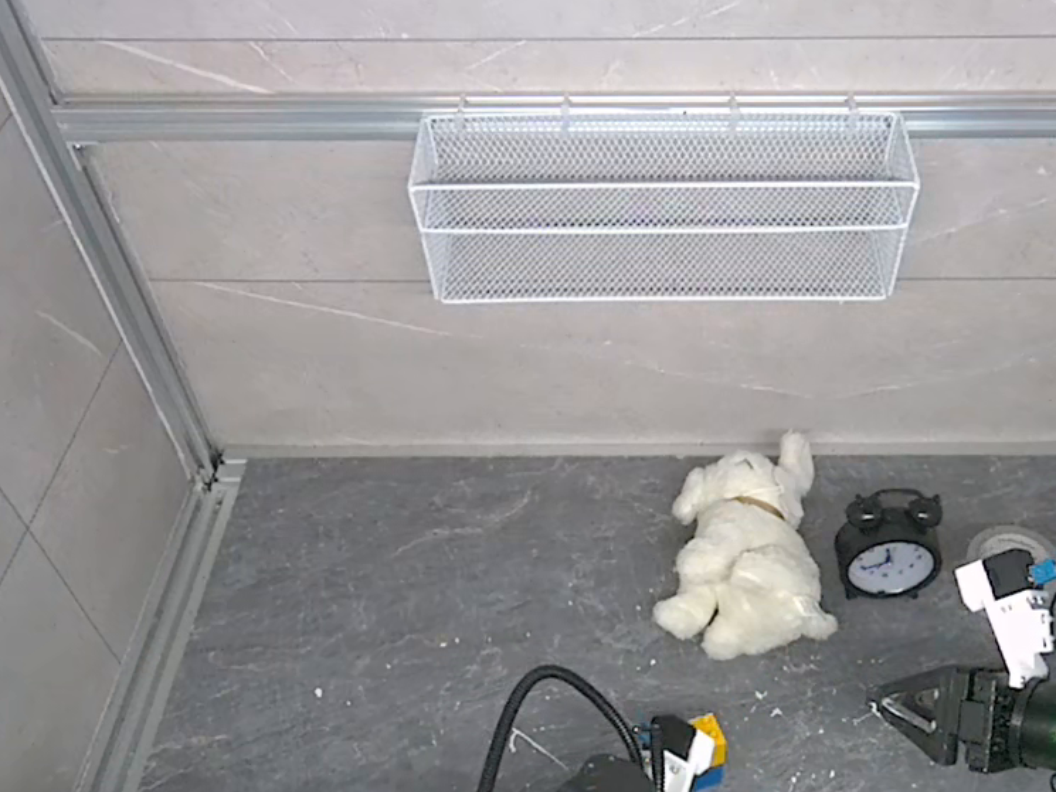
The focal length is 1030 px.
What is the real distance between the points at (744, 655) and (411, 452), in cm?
49.2
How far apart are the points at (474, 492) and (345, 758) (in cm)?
35.2
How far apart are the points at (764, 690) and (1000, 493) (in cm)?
39.5
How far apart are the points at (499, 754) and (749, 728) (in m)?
0.37
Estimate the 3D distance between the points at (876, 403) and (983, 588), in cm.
54.7
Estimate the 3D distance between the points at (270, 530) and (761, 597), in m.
0.56
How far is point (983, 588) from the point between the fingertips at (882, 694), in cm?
11.2
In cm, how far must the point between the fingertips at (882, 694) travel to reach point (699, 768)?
15.3
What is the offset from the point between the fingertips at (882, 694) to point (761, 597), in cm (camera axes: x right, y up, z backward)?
-6.2, 5.9, -23.0
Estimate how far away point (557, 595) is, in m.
1.10
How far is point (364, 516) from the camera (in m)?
1.18
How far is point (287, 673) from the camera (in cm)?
104.3
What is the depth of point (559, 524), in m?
1.17
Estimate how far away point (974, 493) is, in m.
1.20
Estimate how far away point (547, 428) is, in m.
1.25
